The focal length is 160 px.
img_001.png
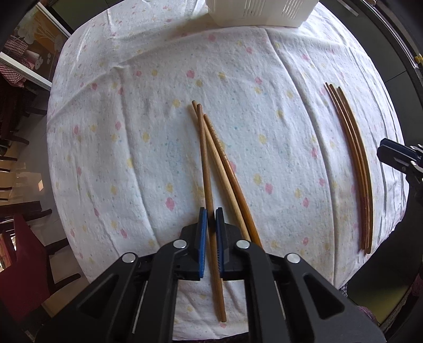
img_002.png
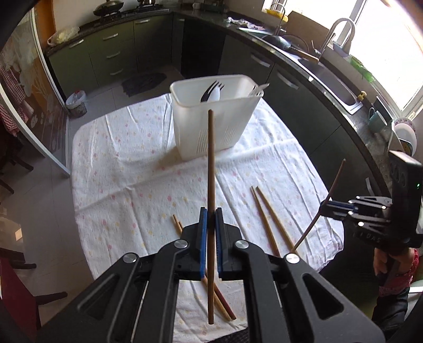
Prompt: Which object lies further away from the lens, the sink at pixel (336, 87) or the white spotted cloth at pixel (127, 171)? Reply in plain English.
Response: The sink.

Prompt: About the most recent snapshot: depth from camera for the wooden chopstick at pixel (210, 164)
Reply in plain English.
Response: It's about 13.0cm away.

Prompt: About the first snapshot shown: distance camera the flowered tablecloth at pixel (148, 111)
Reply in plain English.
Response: That's 13.8cm.

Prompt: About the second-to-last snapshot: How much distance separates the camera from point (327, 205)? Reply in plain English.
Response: I'd say 13.5cm.

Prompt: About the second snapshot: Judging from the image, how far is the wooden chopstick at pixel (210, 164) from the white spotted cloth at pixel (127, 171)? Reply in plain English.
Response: About 25.4cm.

